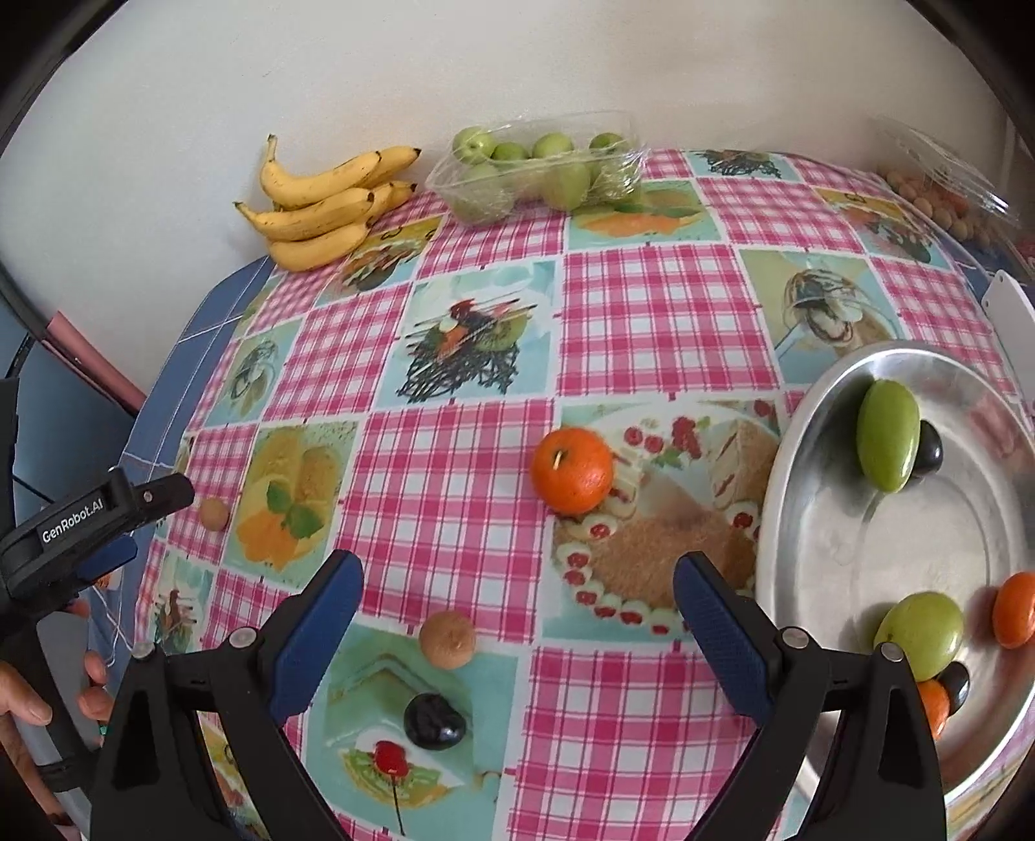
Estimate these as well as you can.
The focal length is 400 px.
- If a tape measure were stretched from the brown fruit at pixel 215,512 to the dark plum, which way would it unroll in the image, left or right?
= right
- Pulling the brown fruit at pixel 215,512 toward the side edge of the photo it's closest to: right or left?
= left
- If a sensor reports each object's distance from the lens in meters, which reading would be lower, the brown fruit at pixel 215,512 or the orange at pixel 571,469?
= the orange
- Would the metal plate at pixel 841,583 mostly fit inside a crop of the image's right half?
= yes
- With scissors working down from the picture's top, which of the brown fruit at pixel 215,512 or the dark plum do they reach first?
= the brown fruit
